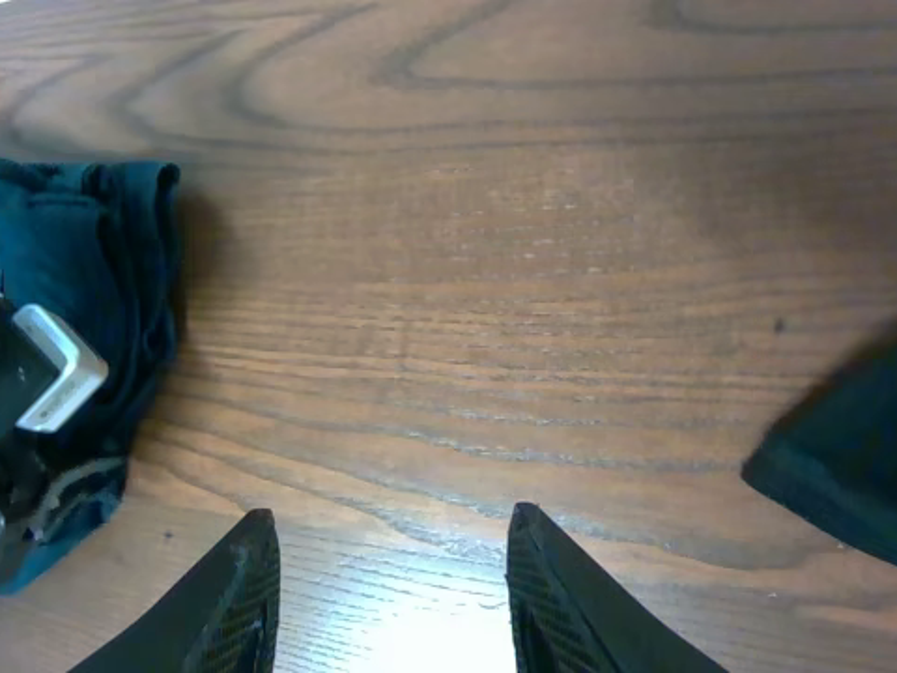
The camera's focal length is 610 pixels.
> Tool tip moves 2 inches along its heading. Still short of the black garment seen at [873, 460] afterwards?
Yes
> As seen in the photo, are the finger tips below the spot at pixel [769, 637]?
No.
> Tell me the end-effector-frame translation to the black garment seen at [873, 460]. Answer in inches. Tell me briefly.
You'd move 6.8 inches right, 2.3 inches down and 4.1 inches forward.
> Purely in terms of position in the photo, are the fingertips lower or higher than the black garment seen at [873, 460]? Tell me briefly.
The fingertips are lower in the photo.
